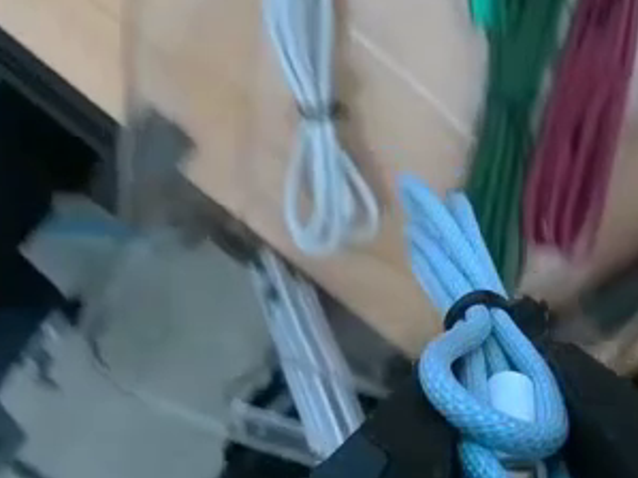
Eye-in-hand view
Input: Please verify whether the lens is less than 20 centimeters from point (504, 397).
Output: Yes.
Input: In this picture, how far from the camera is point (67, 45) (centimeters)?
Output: About 30.5 centimeters.
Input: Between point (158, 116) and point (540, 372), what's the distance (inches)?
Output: About 9.8 inches.
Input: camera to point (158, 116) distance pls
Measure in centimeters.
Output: About 31.0 centimeters.
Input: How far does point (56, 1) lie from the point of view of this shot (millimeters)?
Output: About 295 millimeters.
